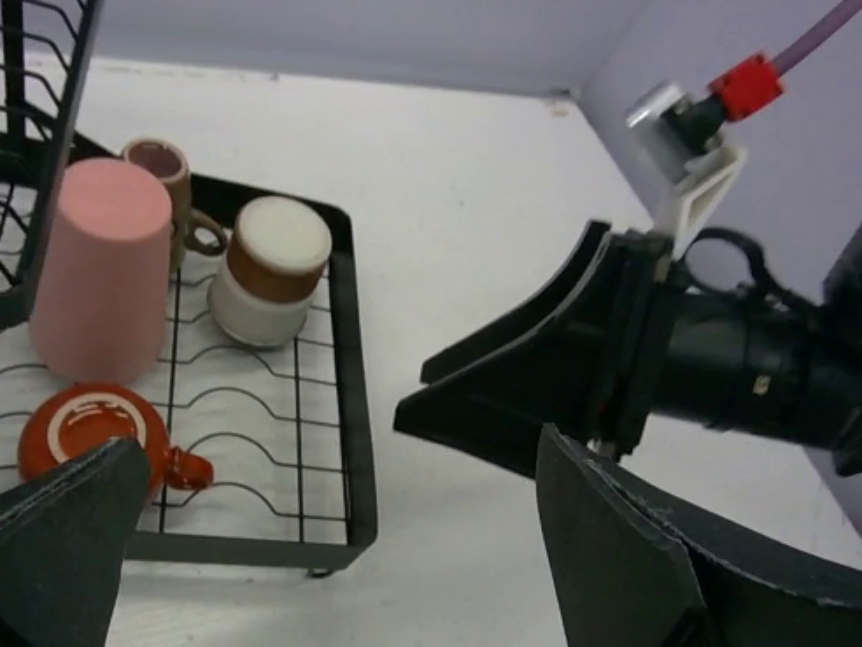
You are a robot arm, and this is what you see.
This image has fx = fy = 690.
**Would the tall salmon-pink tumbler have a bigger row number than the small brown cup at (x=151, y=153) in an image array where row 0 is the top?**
Yes

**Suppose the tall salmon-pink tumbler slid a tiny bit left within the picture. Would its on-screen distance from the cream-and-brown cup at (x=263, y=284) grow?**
Yes

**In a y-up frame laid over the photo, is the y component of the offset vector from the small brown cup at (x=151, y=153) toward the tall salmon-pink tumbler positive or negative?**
Negative

